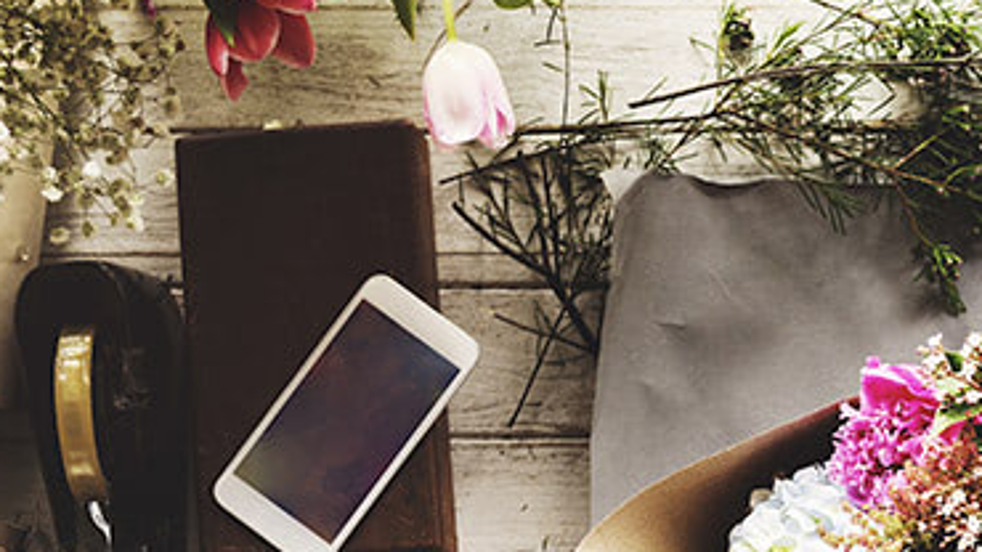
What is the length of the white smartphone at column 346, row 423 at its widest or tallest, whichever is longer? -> 14.5 cm.
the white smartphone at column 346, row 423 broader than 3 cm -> Yes.
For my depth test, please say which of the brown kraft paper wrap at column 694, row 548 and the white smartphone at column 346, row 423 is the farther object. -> The white smartphone.
